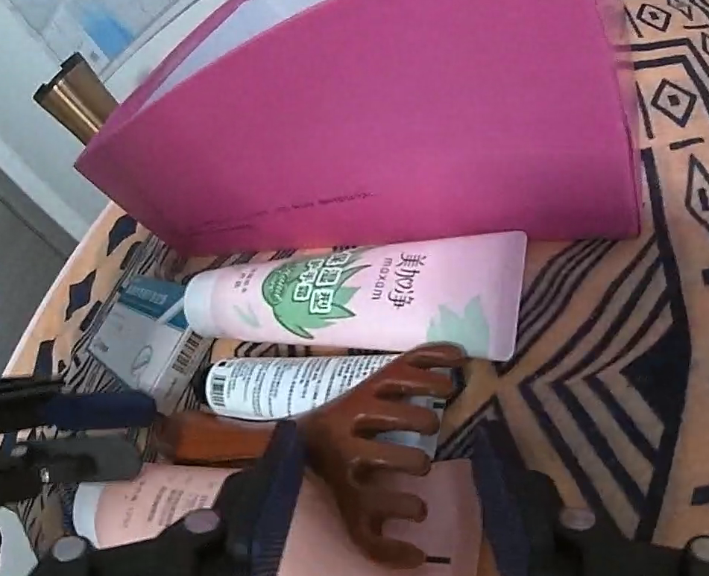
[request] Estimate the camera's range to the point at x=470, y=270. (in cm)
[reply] The point at x=470, y=270 sits about 14.6 cm away.
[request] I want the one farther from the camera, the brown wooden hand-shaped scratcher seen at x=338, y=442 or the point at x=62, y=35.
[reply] The point at x=62, y=35 is the farther one.
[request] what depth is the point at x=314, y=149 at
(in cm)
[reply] It's 15.9 cm away.
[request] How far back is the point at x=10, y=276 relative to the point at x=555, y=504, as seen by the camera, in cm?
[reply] It's 110.0 cm farther away.
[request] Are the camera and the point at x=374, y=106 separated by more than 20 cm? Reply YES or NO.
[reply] NO
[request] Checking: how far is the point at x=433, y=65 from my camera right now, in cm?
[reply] I'd say 11.0 cm.
